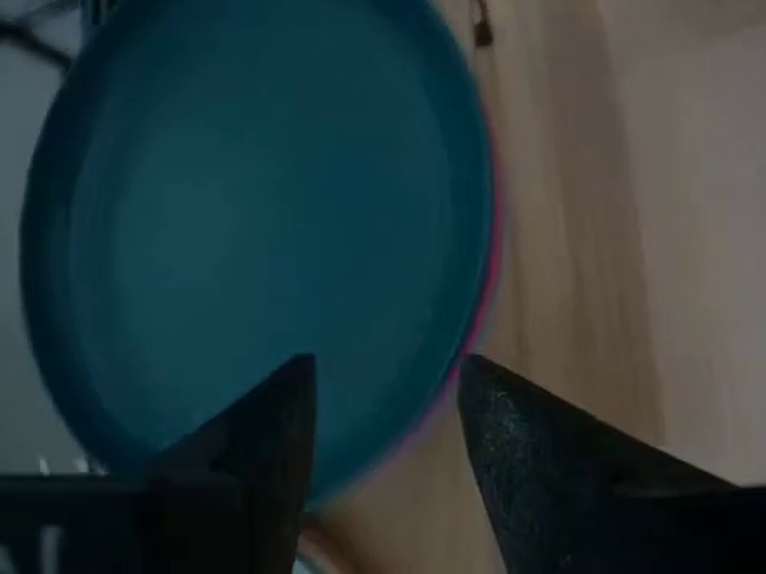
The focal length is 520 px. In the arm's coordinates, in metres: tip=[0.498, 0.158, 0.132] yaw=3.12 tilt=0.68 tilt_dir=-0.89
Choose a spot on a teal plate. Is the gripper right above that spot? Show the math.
Teal plate: at (235, 239)
Where the gripper would land: (506, 376)
Offset right in the image ≈ -0.093 m
Offset up in the image ≈ 0.054 m
Image right, in the arm's axes = (cos(yaw), sin(yaw)) = (cos(3.12), sin(3.12)) = (-1.000, 0.022)
Image up, in the arm's axes = (-sin(yaw), cos(yaw)) = (-0.022, -1.000)
Move = offset right * image right + offset up * image up = -0.093 * (-1.000, 0.022) + 0.054 * (-0.022, -1.000) = (0.092, -0.056) m
New position = tip + move = (0.498, 0.158) + (0.092, -0.056) = (0.590, 0.102) m
Length of the move = sqrt(0.092^2 + (-0.056)^2) = 0.108 m
Lined up (within 0.02 m)? 0.108 >= 0.02, so no
